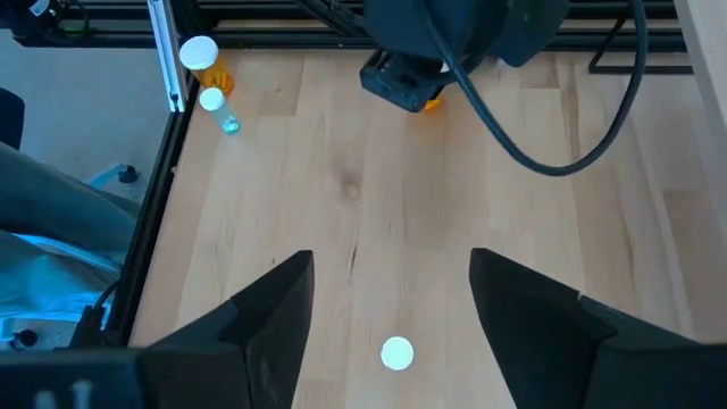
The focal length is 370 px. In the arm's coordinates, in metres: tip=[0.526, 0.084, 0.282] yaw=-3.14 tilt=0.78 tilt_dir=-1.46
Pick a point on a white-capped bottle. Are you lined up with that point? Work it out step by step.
White-capped bottle: pixel (397, 355)
Going straight down, the gripper lands at: (403, 334)
Gap right in the picture: about -0.006 m
Gap up in the picture: about -0.020 m
Picture right, in the arm's axes = (cos(yaw), sin(yaw)) = (cos(-3.14), sin(-3.14)) = (-1.000, -0.002)
Picture up, in the arm's axes = (-sin(yaw), cos(yaw)) = (0.002, -1.000)
Move = gap right * picture right + gap up * picture up = -0.006 * (-1.000, -0.002) + (-0.020) * (0.002, -1.000) = (0.006, 0.020) m
Target = tip + move = (0.526, 0.084) + (0.006, 0.020) = (0.532, 0.104) m
Distance to move = sqrt(0.006^2 + 0.020^2) = 0.021 m
Lined up (within 0.02 m)? 0.021 >= 0.02, so no
